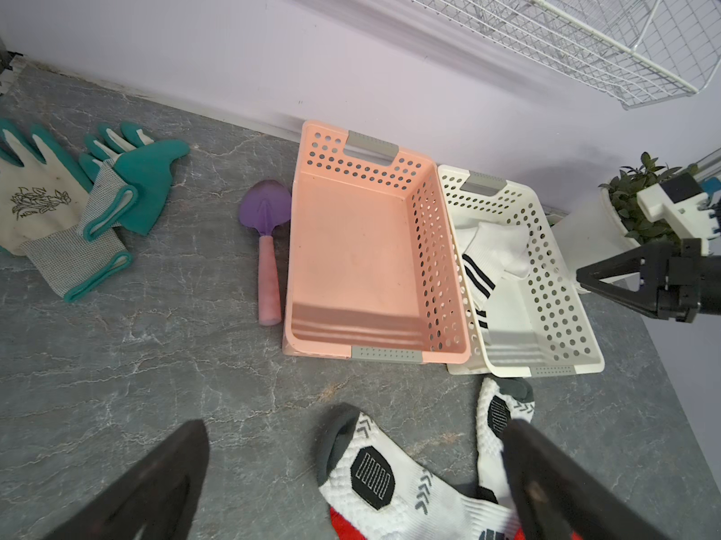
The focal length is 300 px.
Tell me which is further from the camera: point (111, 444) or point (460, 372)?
point (460, 372)

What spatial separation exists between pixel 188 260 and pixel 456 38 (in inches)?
17.86

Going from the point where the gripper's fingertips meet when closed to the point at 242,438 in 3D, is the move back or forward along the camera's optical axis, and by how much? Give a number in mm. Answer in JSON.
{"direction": "forward", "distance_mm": 208}

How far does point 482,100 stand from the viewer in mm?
503

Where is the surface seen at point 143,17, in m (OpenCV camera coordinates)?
(-0.278, -0.303, 0.373)

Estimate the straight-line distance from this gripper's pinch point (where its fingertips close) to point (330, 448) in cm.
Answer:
24.7

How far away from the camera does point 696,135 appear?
58.8cm

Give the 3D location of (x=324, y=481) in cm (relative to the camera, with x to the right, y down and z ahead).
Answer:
(-3.5, 19.0, 29.2)

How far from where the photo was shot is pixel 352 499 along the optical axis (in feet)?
0.963

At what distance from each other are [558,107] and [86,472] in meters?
0.757

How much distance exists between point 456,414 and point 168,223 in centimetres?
43.0

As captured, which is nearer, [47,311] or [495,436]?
[47,311]

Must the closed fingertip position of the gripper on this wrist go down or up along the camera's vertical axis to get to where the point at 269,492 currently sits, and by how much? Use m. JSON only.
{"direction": "down", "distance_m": 0.154}

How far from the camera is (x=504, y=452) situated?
0.325 ft

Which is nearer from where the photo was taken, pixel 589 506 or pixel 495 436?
pixel 589 506

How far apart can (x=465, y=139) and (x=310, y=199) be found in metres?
0.316

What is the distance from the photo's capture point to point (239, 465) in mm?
294

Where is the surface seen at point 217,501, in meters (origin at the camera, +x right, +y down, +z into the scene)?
(-0.133, 0.200, 0.277)

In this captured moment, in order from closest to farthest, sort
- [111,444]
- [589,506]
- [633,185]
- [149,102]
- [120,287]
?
[589,506] → [111,444] → [120,287] → [149,102] → [633,185]

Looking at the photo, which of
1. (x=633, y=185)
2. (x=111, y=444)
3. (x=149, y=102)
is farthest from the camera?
(x=633, y=185)

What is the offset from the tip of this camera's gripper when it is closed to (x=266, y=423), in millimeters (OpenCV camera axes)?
(-95, 102, 222)

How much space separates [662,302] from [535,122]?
1.174 ft

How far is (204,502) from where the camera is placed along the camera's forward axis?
0.896 feet

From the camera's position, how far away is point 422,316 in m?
0.434

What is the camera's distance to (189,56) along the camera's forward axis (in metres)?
0.414

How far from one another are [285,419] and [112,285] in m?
0.228

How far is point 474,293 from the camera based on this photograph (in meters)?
0.476
